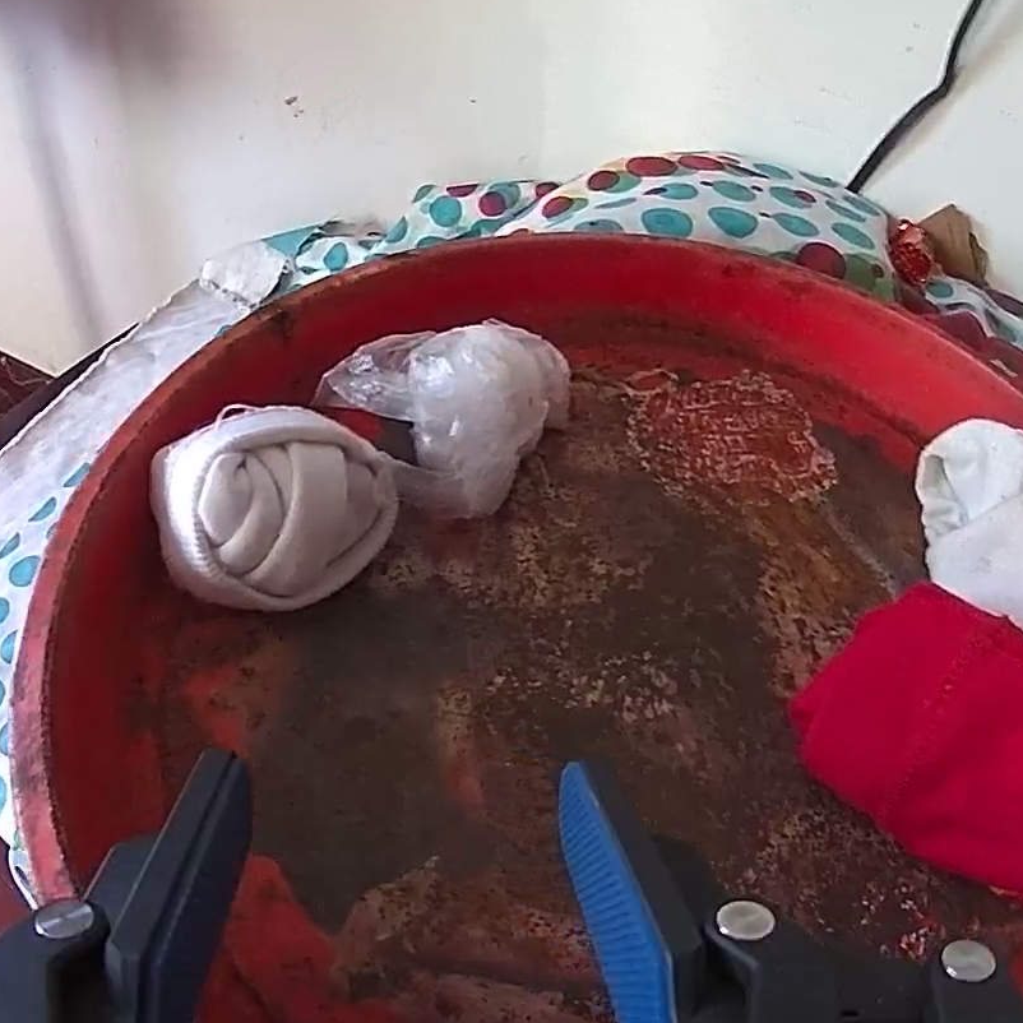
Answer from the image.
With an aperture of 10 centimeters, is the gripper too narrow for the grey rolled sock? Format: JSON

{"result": false}

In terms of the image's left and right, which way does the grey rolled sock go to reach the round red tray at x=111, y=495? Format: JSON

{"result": "left"}

